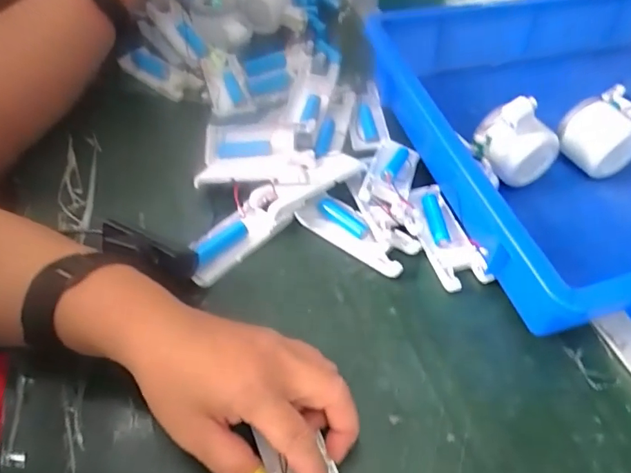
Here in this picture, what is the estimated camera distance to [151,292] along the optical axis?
31.2cm

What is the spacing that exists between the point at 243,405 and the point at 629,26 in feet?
2.060

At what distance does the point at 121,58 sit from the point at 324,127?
0.846ft

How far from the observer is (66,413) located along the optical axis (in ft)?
1.049

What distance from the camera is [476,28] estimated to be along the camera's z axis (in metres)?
0.497

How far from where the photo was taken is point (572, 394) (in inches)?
12.55

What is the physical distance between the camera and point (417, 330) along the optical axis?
0.353 metres

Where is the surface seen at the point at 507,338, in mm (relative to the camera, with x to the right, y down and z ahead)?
(144, 76, 347)

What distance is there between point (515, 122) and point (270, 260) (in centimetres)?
22.9

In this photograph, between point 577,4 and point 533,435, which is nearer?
point 533,435

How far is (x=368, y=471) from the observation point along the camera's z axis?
11.72 inches

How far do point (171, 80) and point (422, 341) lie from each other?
0.390 meters

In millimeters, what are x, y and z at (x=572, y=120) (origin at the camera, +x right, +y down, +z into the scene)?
(233, -105, 416)

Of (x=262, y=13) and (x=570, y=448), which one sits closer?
(x=570, y=448)

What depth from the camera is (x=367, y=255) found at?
39.2cm

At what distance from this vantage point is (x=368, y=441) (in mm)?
307

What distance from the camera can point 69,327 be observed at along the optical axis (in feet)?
0.975

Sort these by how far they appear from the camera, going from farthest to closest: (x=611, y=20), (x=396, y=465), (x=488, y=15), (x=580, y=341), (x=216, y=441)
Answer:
(x=611, y=20) > (x=488, y=15) > (x=580, y=341) > (x=396, y=465) > (x=216, y=441)

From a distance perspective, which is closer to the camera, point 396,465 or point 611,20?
point 396,465

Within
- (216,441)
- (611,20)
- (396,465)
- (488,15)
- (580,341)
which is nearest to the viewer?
(216,441)

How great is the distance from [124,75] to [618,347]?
553 millimetres

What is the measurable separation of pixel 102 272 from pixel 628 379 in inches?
14.32

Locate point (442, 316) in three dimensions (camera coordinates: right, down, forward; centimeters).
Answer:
(9.8, 6.1, 36.1)
